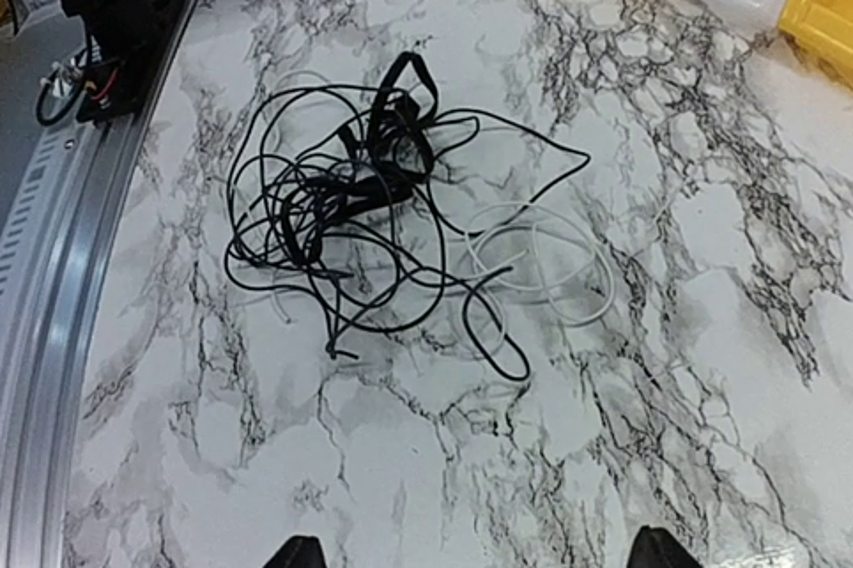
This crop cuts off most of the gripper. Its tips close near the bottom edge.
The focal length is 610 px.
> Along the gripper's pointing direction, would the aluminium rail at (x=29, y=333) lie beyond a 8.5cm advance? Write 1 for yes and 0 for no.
1
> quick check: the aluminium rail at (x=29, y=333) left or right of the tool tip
left
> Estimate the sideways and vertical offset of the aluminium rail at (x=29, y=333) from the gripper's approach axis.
left 29.2cm, down 10.0cm
